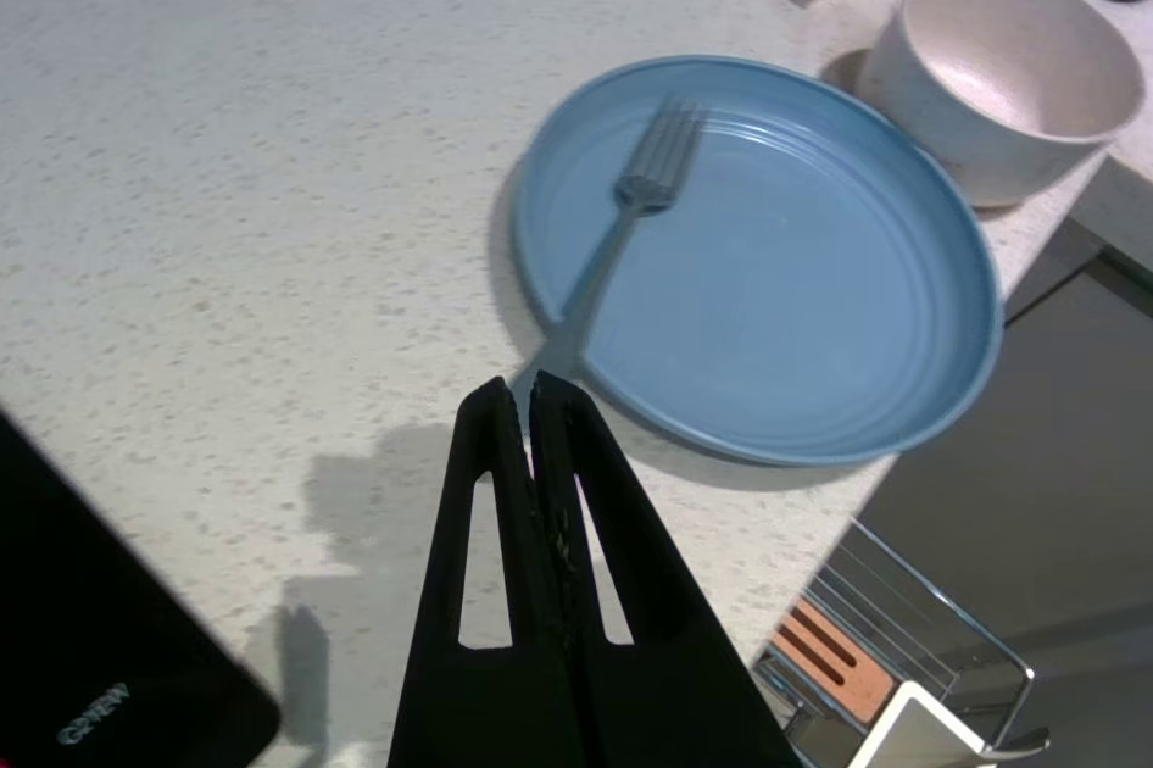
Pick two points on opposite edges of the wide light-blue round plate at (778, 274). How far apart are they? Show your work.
True size ≈ 19.1 cm
Edge pixels: (529, 150), (986, 378)
Size in pixels = sqrt((986 - 529)^2 + (378 - 150)^2) = 511 px
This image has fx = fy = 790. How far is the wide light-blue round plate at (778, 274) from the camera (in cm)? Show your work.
Depth = focal length * true size / size in pixels = 790 * 19.1 / 511 = 29.5 cm
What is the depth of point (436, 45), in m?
0.370
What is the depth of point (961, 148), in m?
0.330
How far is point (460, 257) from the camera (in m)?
0.318
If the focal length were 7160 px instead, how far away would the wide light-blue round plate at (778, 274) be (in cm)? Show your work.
Depth = focal length * true size / size in pixels = 7160 * 19.1 / 511 = 267.6 cm
